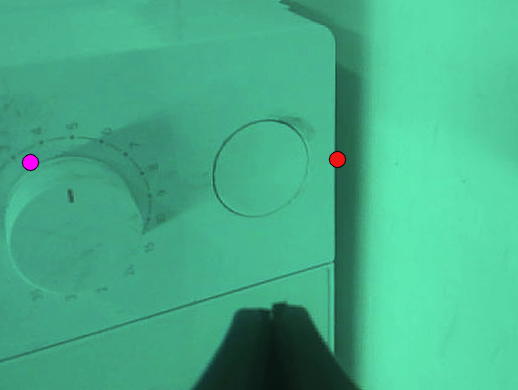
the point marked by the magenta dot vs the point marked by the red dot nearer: the point marked by the magenta dot
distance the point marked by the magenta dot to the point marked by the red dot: 12.5 centimeters
